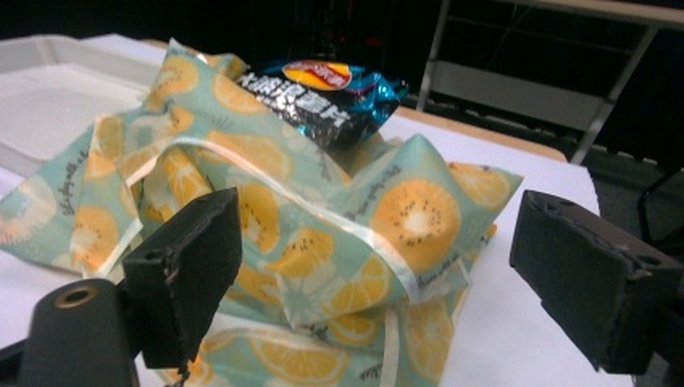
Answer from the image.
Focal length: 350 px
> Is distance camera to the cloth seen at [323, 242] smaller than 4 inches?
Nope.
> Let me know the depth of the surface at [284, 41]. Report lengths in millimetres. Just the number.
1566
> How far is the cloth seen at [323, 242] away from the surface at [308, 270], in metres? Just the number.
0.013
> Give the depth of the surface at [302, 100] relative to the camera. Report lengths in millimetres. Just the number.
279
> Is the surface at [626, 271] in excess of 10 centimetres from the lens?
Nope.
